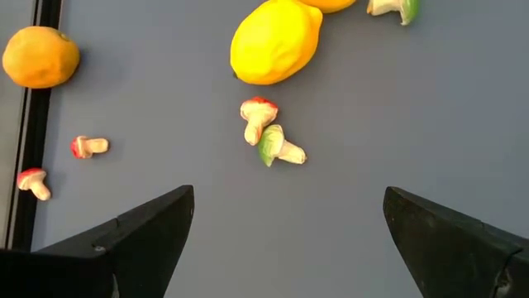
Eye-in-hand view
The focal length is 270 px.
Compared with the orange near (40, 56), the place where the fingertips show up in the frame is lower.
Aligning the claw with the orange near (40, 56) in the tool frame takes 24.2 cm to the left and 5.5 cm up.
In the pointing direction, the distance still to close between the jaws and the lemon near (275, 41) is 9.2 cm.
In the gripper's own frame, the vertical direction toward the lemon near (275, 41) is up.
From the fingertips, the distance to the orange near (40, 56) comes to 31.2 cm.
